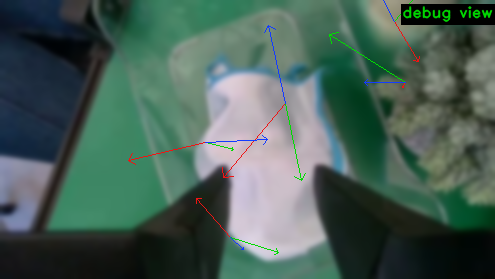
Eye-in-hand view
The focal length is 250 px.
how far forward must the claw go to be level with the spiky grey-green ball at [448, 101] 62 millimeters forward.
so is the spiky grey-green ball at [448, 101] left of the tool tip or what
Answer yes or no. no
